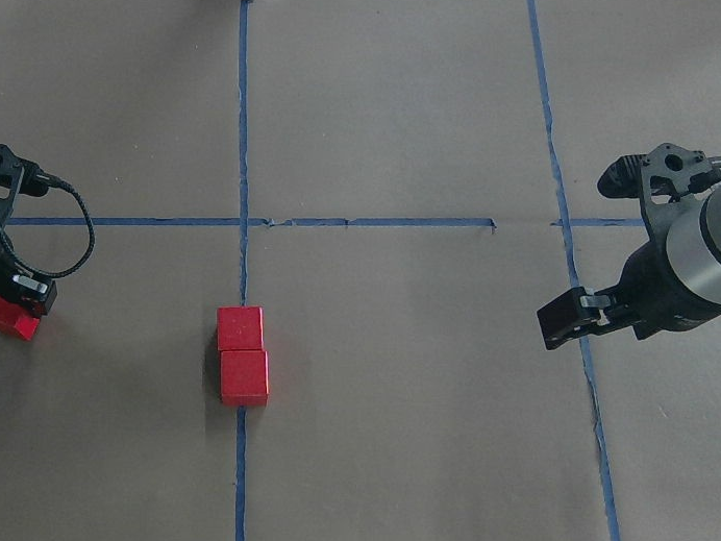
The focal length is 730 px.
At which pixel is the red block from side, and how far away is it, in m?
(244, 373), 0.779 m
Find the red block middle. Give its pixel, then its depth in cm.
(239, 326), 79.4 cm
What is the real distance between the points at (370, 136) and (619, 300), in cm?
44.5
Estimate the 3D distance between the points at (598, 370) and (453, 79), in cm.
42.4
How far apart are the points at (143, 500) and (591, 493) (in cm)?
48.4
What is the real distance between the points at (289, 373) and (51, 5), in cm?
62.0
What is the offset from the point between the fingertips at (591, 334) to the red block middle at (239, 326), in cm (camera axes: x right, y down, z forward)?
-33.7, -0.4, 10.3
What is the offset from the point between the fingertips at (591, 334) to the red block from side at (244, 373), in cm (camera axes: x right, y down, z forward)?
-33.1, 4.5, 8.8
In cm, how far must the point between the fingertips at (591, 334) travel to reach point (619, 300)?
11.5
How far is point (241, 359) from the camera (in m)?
0.782
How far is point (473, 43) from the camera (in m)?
0.995
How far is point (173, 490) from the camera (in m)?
0.784
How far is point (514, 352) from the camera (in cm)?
84.5
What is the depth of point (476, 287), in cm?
86.6
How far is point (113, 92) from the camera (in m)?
0.970
